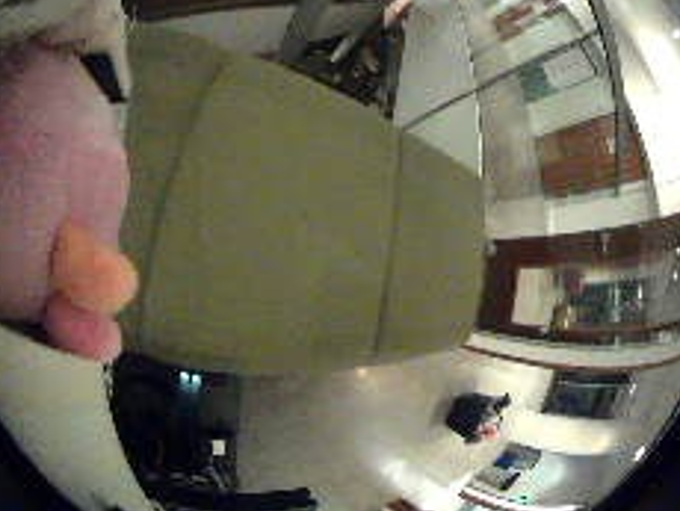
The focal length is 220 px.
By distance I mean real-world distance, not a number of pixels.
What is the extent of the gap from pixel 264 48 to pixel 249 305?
5.80 metres

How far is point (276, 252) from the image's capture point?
0.47 meters

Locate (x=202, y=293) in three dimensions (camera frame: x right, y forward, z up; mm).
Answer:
(-268, 400, -88)

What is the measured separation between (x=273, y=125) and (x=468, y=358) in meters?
2.18

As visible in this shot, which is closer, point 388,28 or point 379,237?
point 379,237

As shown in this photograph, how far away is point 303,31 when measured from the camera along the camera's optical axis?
308.8 cm

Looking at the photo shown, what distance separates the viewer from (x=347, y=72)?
397.0 cm

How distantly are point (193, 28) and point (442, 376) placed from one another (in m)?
6.14

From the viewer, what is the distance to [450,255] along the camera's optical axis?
769 mm

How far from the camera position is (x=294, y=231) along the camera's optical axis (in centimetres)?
48.2

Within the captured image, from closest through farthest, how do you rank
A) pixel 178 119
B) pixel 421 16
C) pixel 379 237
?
pixel 178 119 → pixel 379 237 → pixel 421 16

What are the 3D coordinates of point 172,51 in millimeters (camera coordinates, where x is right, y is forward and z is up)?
(-403, 279, 443)

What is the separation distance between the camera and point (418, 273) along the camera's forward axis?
684 mm

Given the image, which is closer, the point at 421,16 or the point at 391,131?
the point at 391,131

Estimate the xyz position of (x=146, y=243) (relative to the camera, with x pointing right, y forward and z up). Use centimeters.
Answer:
(-36.9, 33.8, -0.1)

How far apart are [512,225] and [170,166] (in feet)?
7.36

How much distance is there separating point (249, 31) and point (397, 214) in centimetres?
531.0

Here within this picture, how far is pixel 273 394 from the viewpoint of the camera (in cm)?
95.7

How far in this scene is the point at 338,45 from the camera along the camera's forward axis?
146.27 inches

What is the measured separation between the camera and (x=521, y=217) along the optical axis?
1.56 m

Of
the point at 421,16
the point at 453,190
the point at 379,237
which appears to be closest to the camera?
the point at 379,237

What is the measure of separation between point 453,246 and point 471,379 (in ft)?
5.79
